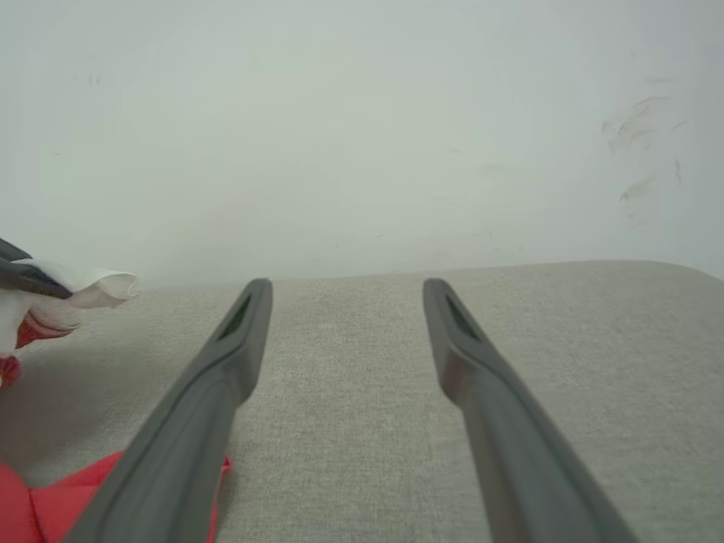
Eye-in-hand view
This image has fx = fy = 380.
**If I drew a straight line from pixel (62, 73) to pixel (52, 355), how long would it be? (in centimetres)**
42.2

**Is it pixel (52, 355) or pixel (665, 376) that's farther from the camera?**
pixel (52, 355)

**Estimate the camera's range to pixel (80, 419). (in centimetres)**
25.0

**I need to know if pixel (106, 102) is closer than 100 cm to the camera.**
Yes.

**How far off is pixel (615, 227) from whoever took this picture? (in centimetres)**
57.1

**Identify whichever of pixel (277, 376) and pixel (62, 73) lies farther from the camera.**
pixel (62, 73)

